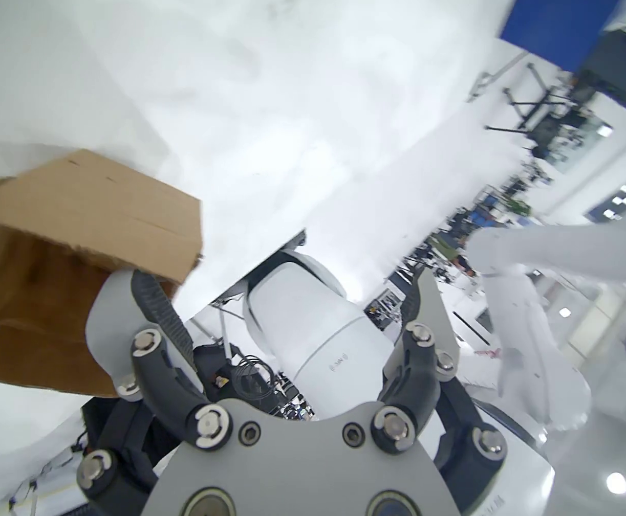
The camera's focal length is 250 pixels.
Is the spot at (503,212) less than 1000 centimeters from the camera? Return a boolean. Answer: true
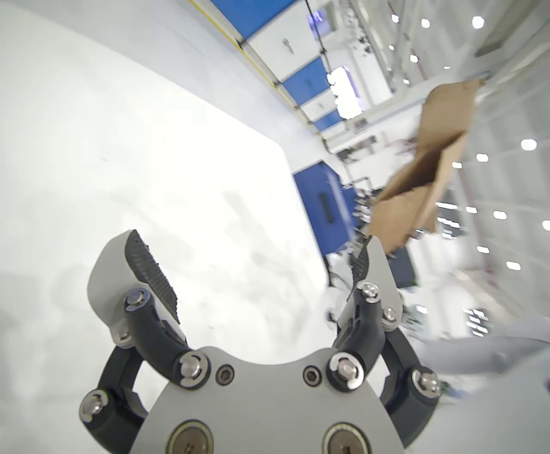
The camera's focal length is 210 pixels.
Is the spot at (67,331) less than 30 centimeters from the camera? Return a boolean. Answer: true
